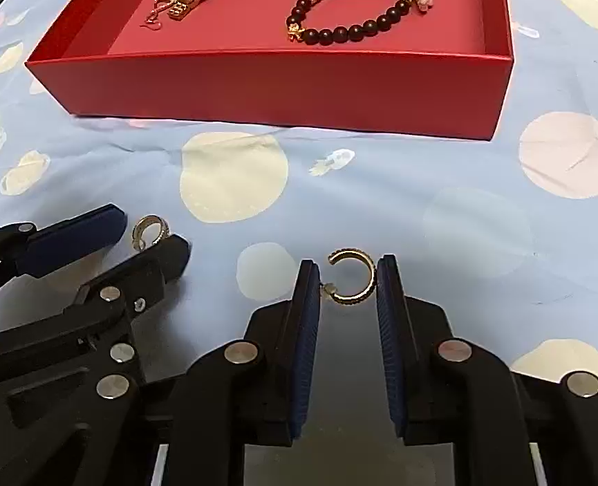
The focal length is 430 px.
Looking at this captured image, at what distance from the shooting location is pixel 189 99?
18.5 centimetres

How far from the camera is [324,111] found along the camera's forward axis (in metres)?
0.172

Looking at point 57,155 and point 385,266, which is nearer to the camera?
point 385,266

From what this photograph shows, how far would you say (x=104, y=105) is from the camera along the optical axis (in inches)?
8.21

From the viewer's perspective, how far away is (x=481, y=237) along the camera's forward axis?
15.2cm

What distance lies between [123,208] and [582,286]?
20.4 centimetres

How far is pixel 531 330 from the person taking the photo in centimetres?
13.5

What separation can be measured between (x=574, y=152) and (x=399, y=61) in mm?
90

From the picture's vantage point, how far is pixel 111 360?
0.281 ft

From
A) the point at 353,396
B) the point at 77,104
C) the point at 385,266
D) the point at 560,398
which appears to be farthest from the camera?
the point at 77,104

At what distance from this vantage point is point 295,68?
149 millimetres

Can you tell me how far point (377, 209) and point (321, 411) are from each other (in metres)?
0.081

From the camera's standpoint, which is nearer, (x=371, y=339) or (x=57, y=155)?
(x=371, y=339)

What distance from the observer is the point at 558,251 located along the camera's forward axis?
0.465 ft

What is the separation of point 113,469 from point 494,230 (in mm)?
147

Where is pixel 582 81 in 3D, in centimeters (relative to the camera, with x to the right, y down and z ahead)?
(13.8, -7.3, 16.2)

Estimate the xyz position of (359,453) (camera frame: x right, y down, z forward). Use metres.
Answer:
(0.019, 0.075, 0.136)
